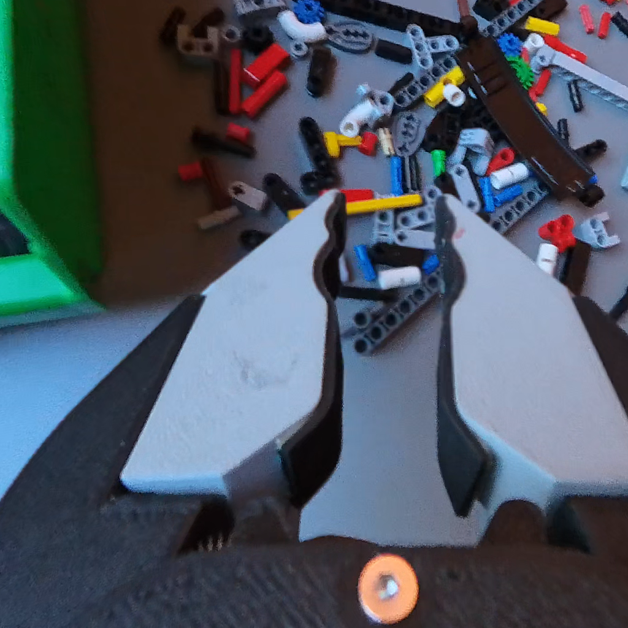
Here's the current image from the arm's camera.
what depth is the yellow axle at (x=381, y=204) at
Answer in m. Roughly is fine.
0.20 m.

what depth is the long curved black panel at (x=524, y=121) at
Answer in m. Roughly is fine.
0.21 m.

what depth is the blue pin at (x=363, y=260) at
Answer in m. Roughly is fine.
0.20 m.

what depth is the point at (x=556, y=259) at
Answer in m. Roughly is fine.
0.21 m.

